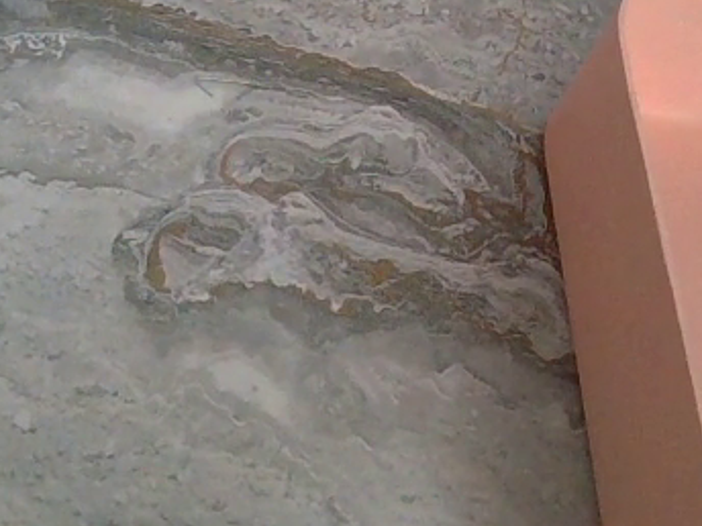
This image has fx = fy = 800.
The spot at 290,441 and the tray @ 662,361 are 2.6 inches apart.
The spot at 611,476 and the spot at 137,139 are 4.5 inches apart.
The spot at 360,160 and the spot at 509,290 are 1.7 inches apart.
